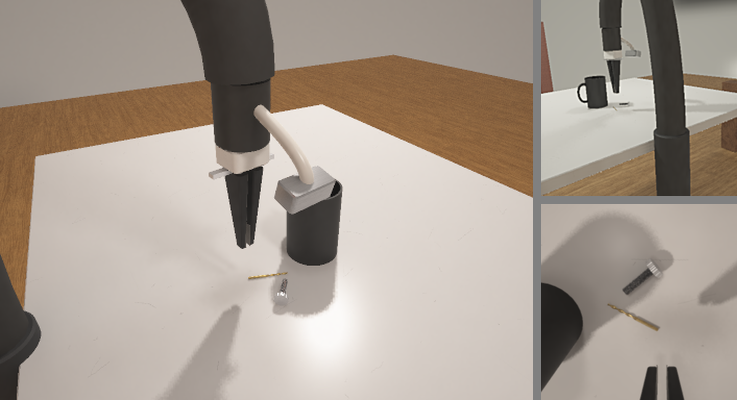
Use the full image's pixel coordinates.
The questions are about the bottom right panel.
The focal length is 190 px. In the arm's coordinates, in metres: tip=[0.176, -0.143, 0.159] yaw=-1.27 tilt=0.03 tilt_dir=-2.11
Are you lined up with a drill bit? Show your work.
Drill bit: pixel (634, 318)
Where the gripper would land: (660, 327)
Gap right in the picture ~ -0.026 m
Gap up in the picture ~ 0.011 m
Picture right, in the arm's axes = (cos(yaw), sin(yaw)) = (cos(-1.27), sin(-1.27)) = (0.296, -0.955)
Picture up, in the arm's axes = (-sin(yaw), cos(yaw)) = (0.955, 0.296)
Move = gap right * picture right + gap up * picture up = -0.026 * (0.296, -0.955) + 0.011 * (0.955, 0.296) = (0.003, 0.028) m
New position = tip + move = (0.176, -0.143) + (0.003, 0.028) = (0.179, -0.115) m
Length of the move = sqrt(0.003**2 + 0.028**2) = 0.028 m
Lined up (within 0.02 m)? 0.028 >= 0.02, so no
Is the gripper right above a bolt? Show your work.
Bolt: pixel (643, 276)
Where the gripper would land: (660, 327)
Gap right in the picture ~ -0.015 m
Gap up in the picture ~ 0.058 m
Picture right, in the arm's axes = (cos(yaw), sin(yaw)) = (cos(-1.27), sin(-1.27)) = (0.296, -0.955)
Picture up, in the arm's axes = (-sin(yaw), cos(yaw)) = (0.955, 0.296)
Move = gap right * picture right + gap up * picture up = -0.015 * (0.296, -0.955) + 0.058 * (0.955, 0.296) = (0.051, 0.031) m
New position = tip + move = (0.176, -0.143) + (0.051, 0.031) = (0.227, -0.112) m
Length of the move = sqrt(0.051**2 + 0.031**2) = 0.060 m
Lined up (within 0.02 m)? 0.060 >= 0.02, so no
